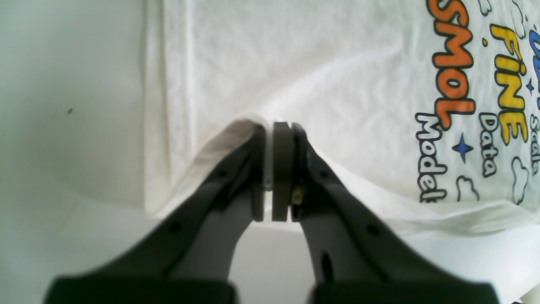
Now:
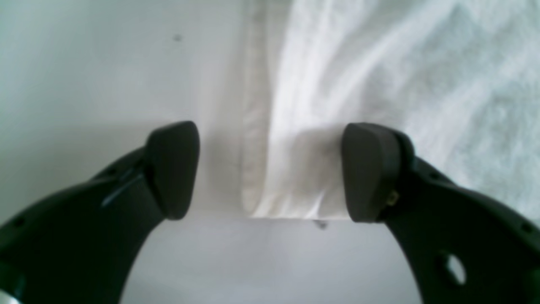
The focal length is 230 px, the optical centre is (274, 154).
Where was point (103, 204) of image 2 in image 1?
on the gripper
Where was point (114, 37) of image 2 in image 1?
[10, 96]
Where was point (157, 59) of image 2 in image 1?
[53, 126]
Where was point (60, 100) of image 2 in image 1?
out of view
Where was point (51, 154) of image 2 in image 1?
out of view
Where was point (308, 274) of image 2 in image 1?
out of view
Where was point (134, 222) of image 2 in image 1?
on the gripper
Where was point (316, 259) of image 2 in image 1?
out of view
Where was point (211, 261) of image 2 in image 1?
out of view
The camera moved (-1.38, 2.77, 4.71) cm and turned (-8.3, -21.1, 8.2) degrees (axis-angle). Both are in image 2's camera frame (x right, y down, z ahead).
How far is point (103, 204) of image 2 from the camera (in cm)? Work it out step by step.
Same point in image 1: it moves with the camera, so can't triangulate
Depth by eye ≈ 5.9 cm
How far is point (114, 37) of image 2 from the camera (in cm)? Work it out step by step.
Same point in image 1: (10, 96)
Lens distortion: too large to triangulate
Depth by eye ≈ 12.6 cm
